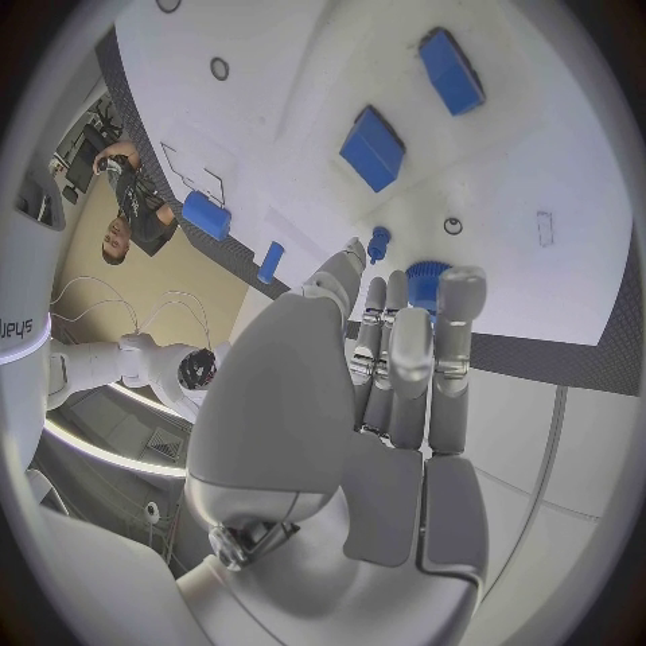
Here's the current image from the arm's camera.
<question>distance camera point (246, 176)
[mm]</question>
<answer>About 125 millimetres.</answer>
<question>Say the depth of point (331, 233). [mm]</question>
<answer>I'd estimate 142 millimetres.</answer>
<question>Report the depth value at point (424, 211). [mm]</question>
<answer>About 84 millimetres from the camera.</answer>
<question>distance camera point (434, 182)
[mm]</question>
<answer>Around 68 millimetres.</answer>
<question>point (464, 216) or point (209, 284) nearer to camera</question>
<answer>Point (464, 216) is the nearer one.</answer>
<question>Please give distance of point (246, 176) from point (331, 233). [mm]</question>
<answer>Straight line: 82 millimetres.</answer>
